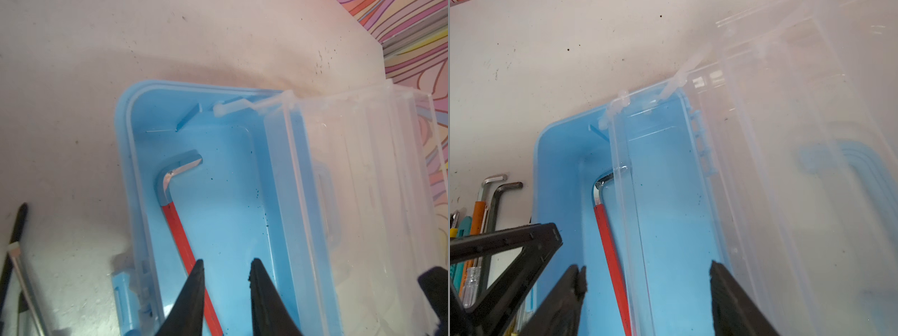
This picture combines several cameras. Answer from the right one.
How far back from the lens is the blue handle @ (x=890, y=213) in cm?
Approx. 18.6 cm.

